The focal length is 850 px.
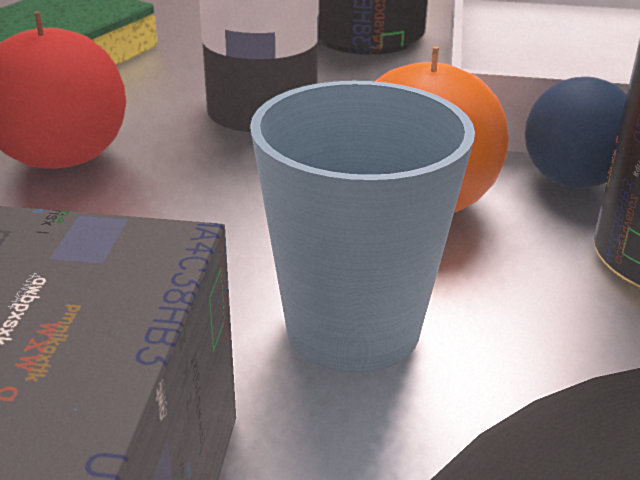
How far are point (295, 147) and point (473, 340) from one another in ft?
0.306

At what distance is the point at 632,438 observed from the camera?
24.8 centimetres

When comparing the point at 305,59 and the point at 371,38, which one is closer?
the point at 305,59

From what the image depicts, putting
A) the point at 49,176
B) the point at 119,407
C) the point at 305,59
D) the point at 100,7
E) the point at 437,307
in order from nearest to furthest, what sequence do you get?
the point at 119,407, the point at 437,307, the point at 49,176, the point at 305,59, the point at 100,7

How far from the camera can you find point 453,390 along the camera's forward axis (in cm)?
28.1

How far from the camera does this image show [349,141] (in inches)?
11.75

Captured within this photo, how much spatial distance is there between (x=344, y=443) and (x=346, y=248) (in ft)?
0.200

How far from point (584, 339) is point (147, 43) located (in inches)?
13.37

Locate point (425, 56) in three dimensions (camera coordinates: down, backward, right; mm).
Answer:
(-115, -530, 66)

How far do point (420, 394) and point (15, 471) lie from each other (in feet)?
0.501

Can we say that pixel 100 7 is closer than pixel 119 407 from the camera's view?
No

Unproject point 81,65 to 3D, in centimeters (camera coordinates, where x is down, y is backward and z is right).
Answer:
(-7.7, -37.2, -10.5)

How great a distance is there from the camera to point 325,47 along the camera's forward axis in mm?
541

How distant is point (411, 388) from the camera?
28.2 centimetres

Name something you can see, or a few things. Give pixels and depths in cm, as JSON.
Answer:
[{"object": "cup", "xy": [358, 224], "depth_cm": 24.5}]

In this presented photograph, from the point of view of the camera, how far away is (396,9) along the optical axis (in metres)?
0.513

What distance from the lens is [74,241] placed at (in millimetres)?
219

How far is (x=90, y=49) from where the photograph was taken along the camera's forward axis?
1.250 feet
